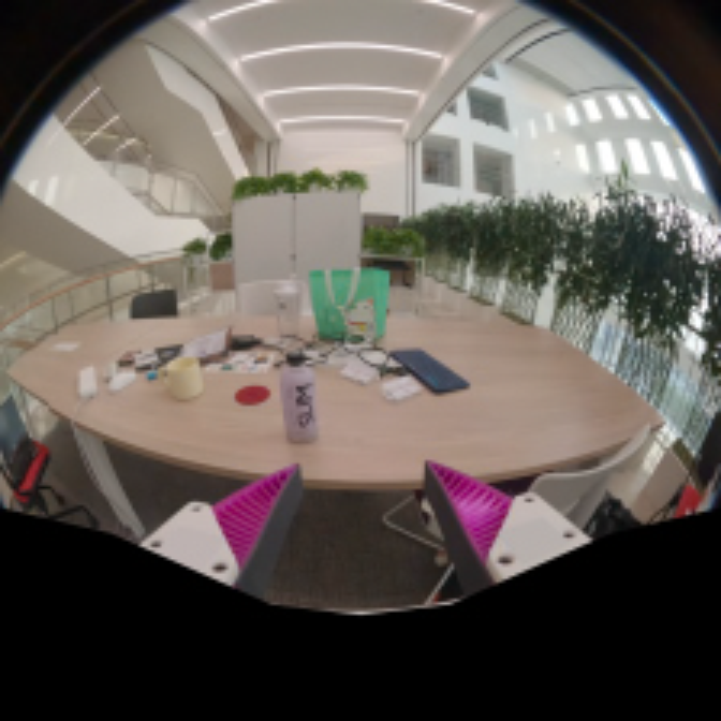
Operator: In this picture, how far from the camera is the spot at (x=284, y=342), in cm?
Robot: Around 98 centimeters.
Operator: Give the depth of the spot at (x=506, y=387) relative to the camera. (Unit: cm)
Robot: Around 74 centimeters.
Operator: Please identify which of the spot at (x=561, y=329) and the spot at (x=368, y=580) is nearest the camera.
Robot: The spot at (x=368, y=580).
